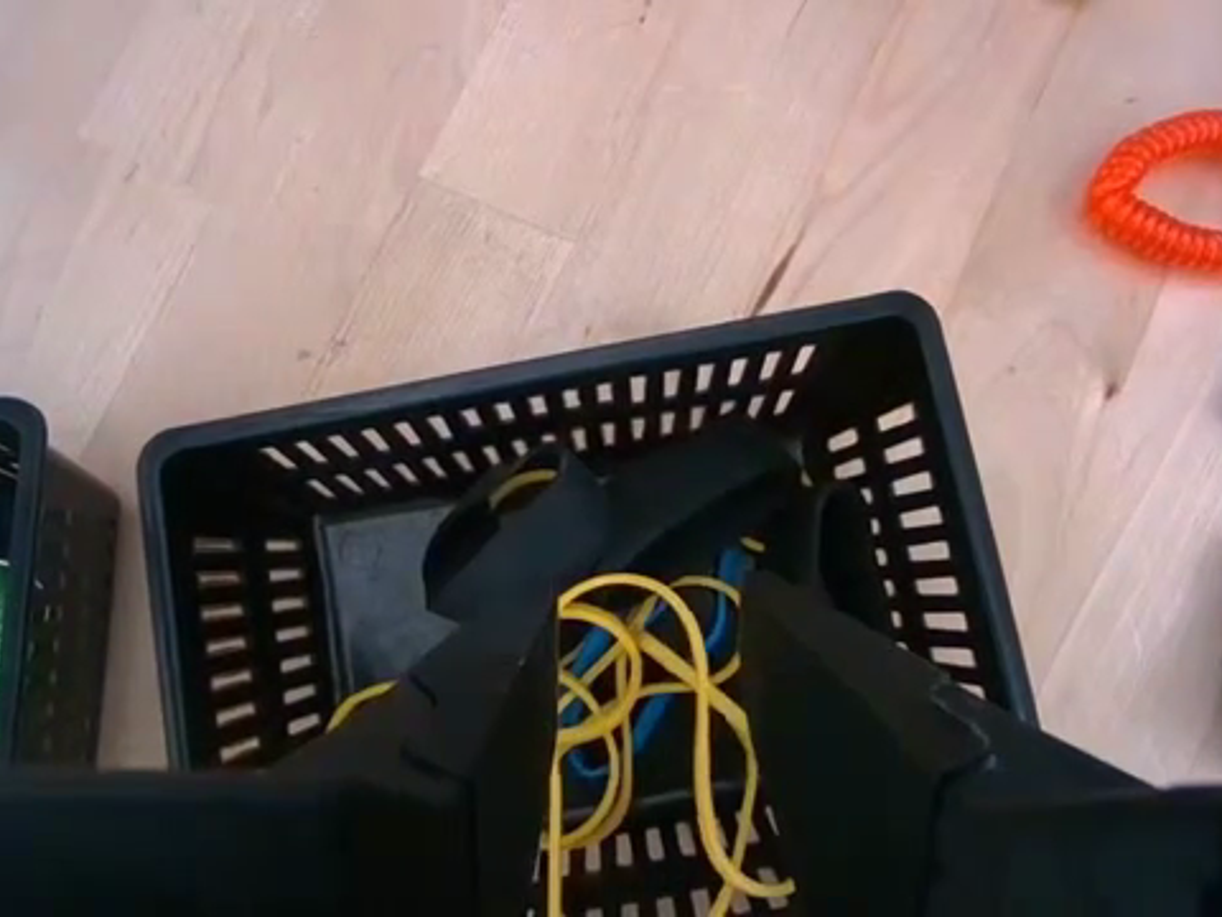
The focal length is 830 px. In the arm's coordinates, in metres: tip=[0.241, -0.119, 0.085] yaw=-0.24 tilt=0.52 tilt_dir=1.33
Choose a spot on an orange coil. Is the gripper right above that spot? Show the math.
Orange coil: pixel (1215, 136)
Where the gripper would land: (619, 609)
Offset right in the image ≈ 0.152 m
Offset up in the image ≈ 0.118 m
Image right, in the arm's axes = (cos(yaw), sin(yaw)) = (cos(-0.24), sin(-0.24)) = (0.971, -0.238)
Image up, in the arm's axes = (-sin(yaw), cos(yaw)) = (0.238, 0.971)
Move = offset right * image right + offset up * image up = 0.152 * (0.971, -0.238) + 0.118 * (0.238, 0.971) = (0.176, 0.078) m
Target = tip + move = (0.241, -0.119) + (0.176, 0.078) = (0.417, -0.041) m
Distance to move = sqrt(0.176^2 + 0.078^2) = 0.193 m
Lined up (within 0.02 m)? 0.193 >= 0.02, so no
